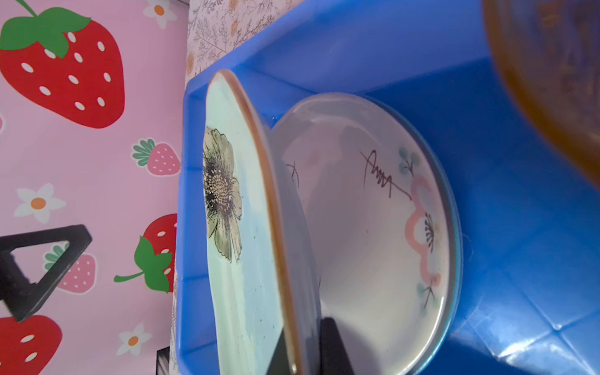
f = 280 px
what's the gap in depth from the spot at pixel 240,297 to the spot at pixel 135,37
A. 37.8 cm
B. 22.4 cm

A

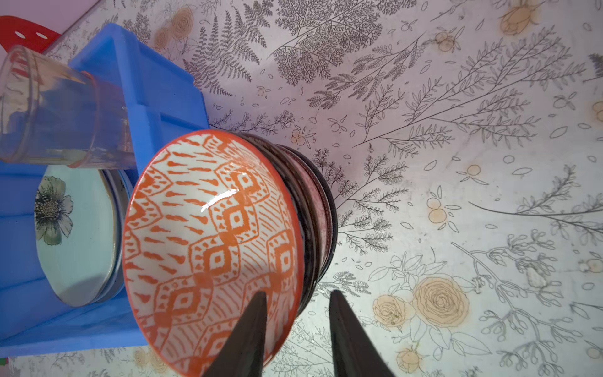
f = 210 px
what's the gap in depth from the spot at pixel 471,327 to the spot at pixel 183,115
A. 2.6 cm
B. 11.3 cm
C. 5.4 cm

C

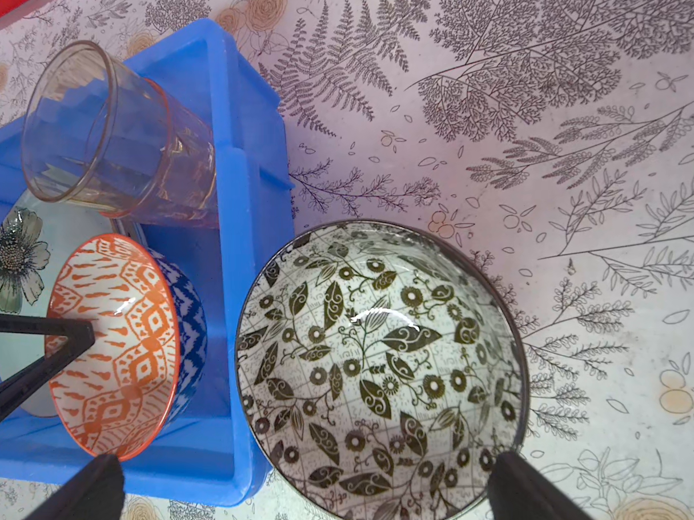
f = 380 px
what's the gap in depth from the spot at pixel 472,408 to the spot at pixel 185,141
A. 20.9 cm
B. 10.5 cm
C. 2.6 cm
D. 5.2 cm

D

